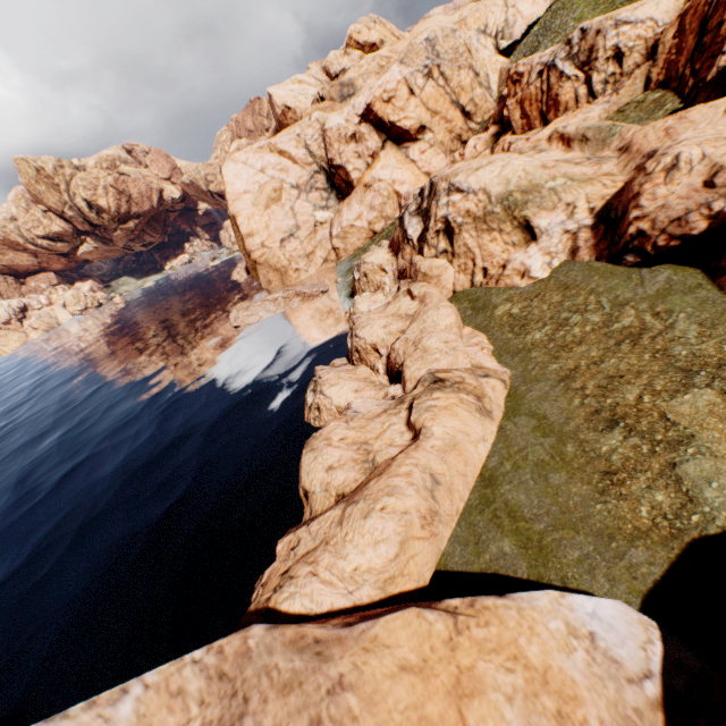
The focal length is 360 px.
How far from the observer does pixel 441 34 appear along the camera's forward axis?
53.2 metres

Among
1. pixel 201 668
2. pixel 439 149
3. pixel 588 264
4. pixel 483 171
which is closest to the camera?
pixel 201 668

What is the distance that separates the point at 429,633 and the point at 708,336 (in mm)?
14034

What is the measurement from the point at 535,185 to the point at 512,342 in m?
10.8

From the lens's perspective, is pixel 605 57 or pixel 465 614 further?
pixel 605 57

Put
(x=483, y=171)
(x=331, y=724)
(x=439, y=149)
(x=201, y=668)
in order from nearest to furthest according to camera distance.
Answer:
(x=331, y=724) → (x=201, y=668) → (x=483, y=171) → (x=439, y=149)

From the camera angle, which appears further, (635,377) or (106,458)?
(106,458)

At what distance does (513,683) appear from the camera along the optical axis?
6977 mm

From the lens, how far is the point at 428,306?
22234 mm

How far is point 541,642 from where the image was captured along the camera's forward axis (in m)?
7.71

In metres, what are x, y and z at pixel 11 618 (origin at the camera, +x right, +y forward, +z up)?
(-17.92, 18.53, -13.06)

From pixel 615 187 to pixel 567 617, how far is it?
21662 millimetres

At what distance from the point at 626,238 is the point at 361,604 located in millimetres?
19215

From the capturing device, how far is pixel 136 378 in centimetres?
4422

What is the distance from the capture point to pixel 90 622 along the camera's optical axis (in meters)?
16.6

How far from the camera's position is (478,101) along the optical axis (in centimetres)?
5531

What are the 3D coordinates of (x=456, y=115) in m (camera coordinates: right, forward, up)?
(14.16, 54.94, 37.51)

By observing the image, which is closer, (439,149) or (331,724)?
(331,724)

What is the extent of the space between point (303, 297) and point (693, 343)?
38.1m

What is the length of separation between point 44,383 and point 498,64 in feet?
301

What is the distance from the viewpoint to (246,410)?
2789 cm

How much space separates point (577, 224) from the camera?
2048cm

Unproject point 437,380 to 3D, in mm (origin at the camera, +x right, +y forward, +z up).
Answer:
(3219, 15727, -762)
